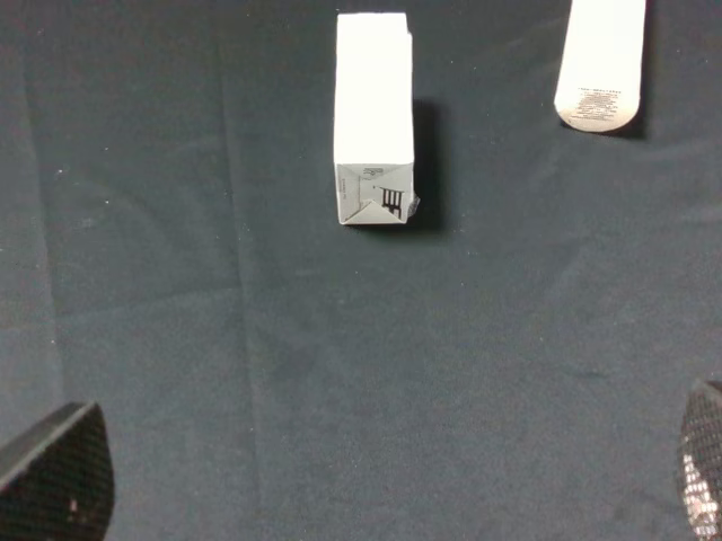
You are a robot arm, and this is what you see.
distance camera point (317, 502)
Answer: about 33.7 cm
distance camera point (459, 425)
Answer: about 35.5 cm
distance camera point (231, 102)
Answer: about 45.7 cm
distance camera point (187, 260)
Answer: about 39.9 cm
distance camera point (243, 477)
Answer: about 34.2 cm
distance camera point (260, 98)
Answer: about 45.9 cm
